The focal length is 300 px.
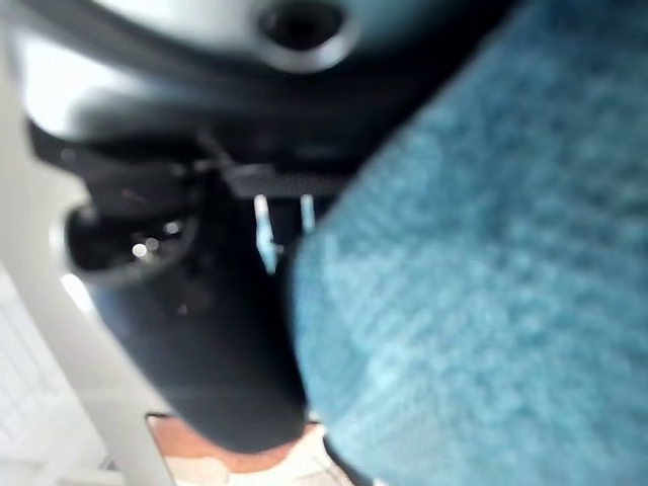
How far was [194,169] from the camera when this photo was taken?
0.06 meters

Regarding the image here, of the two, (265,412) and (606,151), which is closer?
(606,151)

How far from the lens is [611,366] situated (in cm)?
4.3

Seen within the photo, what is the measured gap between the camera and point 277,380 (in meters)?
0.07

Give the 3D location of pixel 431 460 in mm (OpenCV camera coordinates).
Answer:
(23, 44, 65)

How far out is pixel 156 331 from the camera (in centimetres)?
6.1

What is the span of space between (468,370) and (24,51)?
0.09m

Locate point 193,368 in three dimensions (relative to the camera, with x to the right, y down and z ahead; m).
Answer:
(-0.028, 0.025, 0.067)

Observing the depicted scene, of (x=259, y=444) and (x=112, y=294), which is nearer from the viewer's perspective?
(x=112, y=294)

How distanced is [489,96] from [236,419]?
0.09 m

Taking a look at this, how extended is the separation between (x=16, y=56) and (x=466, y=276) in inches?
2.91

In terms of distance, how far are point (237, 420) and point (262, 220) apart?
6.5 centimetres

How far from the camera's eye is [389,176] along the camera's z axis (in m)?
0.05

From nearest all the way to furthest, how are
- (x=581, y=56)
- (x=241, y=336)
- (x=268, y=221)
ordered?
1. (x=581, y=56)
2. (x=241, y=336)
3. (x=268, y=221)

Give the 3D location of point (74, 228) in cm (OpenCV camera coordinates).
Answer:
(-4.8, -0.5, 5.9)

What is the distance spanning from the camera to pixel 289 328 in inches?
2.86

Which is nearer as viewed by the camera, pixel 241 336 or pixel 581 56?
pixel 581 56

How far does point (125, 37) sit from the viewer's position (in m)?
0.04

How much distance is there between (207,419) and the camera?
3.02 inches

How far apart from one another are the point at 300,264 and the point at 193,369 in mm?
33

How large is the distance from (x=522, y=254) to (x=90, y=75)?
69 millimetres

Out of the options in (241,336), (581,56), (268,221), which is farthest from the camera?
(268,221)

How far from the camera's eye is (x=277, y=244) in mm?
116
